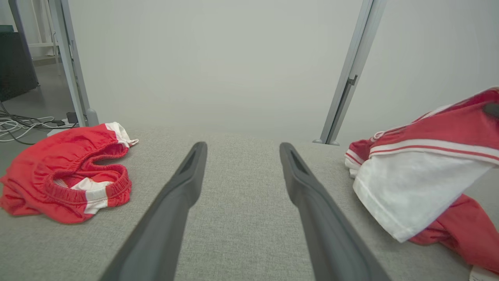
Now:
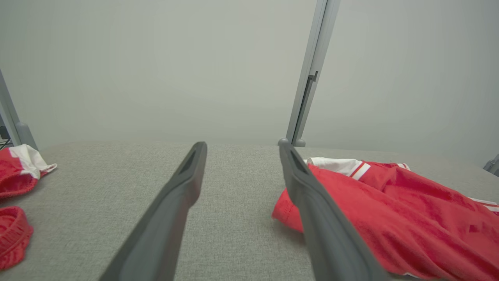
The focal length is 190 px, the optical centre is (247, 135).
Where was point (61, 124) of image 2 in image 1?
[123, 112]
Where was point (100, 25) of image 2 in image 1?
[165, 30]
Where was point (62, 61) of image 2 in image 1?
[130, 59]
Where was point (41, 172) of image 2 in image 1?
[128, 144]
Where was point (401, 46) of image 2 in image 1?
[445, 54]
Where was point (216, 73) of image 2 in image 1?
[259, 74]
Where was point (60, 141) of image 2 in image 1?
hidden
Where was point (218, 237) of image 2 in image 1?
[270, 202]
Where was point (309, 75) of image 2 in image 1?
[348, 79]
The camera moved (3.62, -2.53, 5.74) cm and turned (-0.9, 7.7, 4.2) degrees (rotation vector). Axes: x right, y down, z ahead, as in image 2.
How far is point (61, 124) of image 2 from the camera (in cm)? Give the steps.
Same point in image 1: (123, 112)
Lens distortion: too large to triangulate
Depth ~ 65.7 cm
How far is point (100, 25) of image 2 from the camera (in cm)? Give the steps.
Same point in image 1: (165, 30)
Lens distortion: too large to triangulate
Depth ~ 53.1 cm
